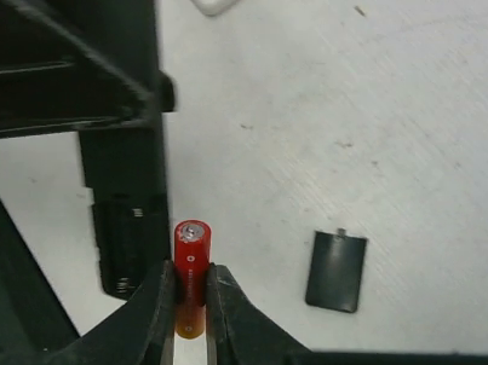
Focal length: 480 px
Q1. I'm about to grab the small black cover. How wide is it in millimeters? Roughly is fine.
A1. 35 mm.

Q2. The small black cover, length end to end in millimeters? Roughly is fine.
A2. 59 mm.

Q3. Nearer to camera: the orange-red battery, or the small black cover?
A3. The orange-red battery.

